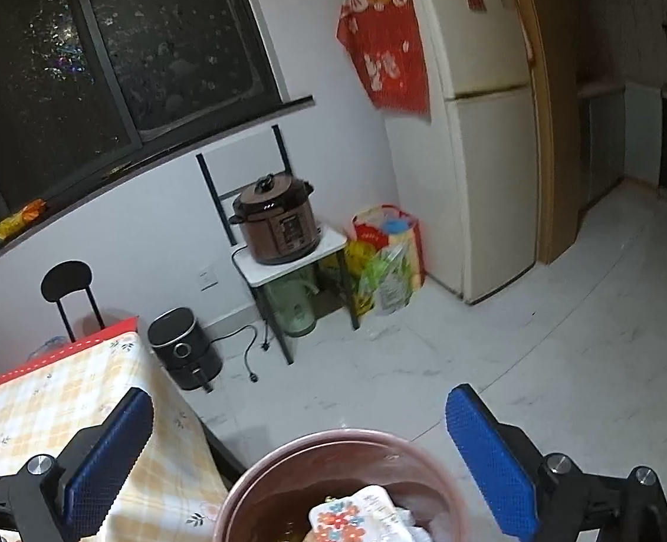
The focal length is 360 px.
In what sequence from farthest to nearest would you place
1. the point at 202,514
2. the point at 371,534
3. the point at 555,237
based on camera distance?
1. the point at 555,237
2. the point at 371,534
3. the point at 202,514

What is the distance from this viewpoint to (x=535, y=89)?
46.51 inches

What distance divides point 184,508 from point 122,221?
1298mm

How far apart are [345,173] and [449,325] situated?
32.92 inches

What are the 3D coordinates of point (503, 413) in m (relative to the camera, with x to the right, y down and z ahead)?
(0.578, 0.463, 1.050)

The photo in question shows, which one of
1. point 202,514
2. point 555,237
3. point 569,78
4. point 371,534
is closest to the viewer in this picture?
point 202,514

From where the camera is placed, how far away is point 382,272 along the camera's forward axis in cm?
148.9

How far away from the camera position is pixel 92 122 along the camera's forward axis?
3.876ft

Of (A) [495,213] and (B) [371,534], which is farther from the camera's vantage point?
(A) [495,213]

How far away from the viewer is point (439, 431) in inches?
42.01

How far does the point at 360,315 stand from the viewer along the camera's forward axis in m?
1.641

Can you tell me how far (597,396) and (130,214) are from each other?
1.907 metres

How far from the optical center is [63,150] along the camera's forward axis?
1157 millimetres

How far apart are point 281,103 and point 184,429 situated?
138.8 centimetres

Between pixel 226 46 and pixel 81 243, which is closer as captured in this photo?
pixel 81 243

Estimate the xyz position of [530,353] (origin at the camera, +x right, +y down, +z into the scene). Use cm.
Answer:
(75.8, 30.3, 121.6)

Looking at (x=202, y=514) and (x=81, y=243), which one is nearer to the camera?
(x=202, y=514)

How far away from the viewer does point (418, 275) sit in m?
1.685

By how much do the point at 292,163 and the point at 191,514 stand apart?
1441 mm

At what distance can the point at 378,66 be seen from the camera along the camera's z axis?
128.6 cm

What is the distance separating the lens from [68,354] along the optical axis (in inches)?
23.42

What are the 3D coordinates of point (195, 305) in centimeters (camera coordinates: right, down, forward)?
(-64.4, 16.2, 161.3)

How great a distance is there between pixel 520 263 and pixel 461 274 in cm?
34.0
